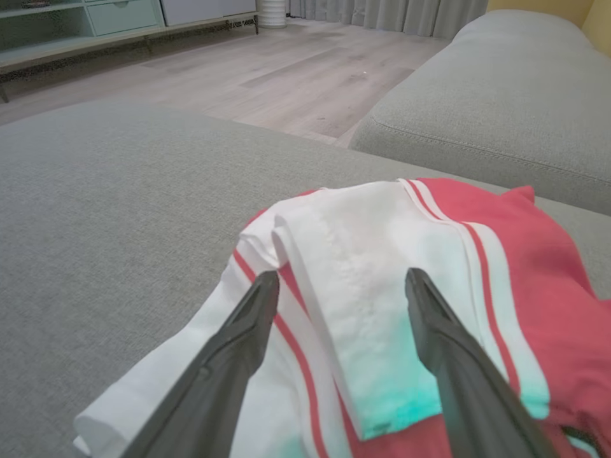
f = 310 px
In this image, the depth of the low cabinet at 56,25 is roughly 1.76 m.
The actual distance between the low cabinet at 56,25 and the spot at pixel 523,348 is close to 2.41 m.
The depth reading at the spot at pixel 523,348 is 0.10 m.
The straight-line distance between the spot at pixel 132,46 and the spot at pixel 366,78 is 1.63 m.
